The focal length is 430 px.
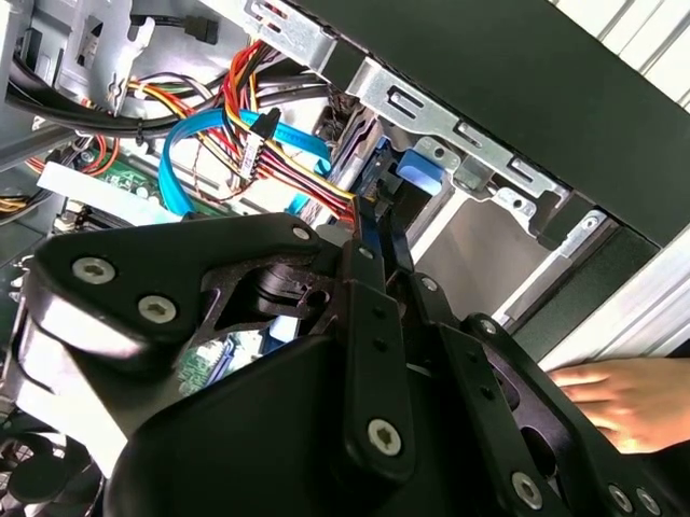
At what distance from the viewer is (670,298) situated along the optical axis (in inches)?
14.29

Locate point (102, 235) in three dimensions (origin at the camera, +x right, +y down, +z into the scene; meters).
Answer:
(-0.044, -0.004, 0.077)

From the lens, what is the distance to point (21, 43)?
0.258 metres

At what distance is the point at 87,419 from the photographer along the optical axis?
67 mm

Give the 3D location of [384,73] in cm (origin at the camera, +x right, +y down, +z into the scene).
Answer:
(1.2, -5.4, 12.6)

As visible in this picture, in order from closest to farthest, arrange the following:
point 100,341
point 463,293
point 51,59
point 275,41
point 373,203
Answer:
1. point 100,341
2. point 275,41
3. point 373,203
4. point 463,293
5. point 51,59

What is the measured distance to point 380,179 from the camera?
15.9 centimetres

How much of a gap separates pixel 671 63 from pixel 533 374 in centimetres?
29.1

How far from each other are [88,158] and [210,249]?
0.857ft

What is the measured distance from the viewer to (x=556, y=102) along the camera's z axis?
0.127 m

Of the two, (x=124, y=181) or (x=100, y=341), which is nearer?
(x=100, y=341)

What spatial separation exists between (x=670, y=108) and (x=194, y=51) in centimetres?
26.0

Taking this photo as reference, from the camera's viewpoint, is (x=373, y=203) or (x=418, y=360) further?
(x=373, y=203)

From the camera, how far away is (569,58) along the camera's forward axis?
0.396 feet

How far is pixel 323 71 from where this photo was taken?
0.127m

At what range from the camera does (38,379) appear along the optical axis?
73mm

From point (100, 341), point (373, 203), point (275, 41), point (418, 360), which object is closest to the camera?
point (100, 341)

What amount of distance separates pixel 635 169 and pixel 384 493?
5.16 inches

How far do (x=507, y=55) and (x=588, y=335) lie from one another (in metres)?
0.342

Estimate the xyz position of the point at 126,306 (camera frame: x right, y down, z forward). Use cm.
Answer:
(-3.4, 0.8, 6.7)

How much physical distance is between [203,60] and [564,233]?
0.245 m

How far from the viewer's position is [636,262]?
0.491ft

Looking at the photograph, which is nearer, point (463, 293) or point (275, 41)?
point (275, 41)
